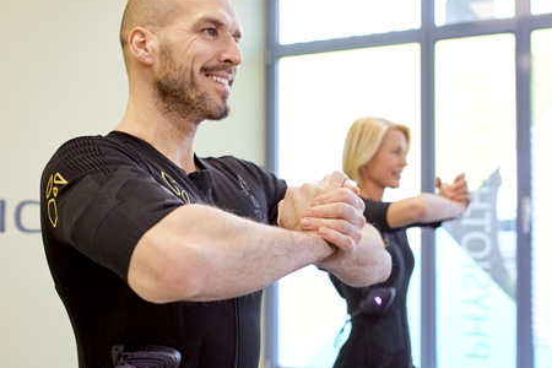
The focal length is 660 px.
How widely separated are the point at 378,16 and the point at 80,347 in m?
3.62

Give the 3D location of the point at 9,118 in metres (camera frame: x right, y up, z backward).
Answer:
(-1.05, 0.26, -2.67)

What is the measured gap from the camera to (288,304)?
453 cm

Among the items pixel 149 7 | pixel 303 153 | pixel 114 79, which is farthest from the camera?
pixel 303 153

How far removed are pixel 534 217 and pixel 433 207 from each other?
5.53 feet

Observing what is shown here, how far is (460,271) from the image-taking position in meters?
3.98

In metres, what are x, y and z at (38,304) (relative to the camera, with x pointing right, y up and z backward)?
(-0.99, -0.50, -2.80)

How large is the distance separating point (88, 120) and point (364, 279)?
6.82 ft

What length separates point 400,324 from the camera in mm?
2554

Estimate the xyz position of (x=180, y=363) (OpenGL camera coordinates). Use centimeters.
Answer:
(-16, -31, -113)

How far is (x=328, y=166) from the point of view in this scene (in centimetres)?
450

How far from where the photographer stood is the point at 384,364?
96.7 inches

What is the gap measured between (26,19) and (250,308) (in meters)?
1.99

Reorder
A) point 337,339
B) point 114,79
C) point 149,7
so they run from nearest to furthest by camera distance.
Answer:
1. point 149,7
2. point 337,339
3. point 114,79

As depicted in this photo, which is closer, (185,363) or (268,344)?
(185,363)

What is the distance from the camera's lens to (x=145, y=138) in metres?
1.32

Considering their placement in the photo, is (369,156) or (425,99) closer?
(369,156)

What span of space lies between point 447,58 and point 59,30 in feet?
7.65

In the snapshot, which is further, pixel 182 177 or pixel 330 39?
pixel 330 39

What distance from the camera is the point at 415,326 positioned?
410 centimetres

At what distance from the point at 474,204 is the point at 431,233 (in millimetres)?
319

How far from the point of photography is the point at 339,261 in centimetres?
113

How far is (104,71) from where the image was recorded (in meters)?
3.19
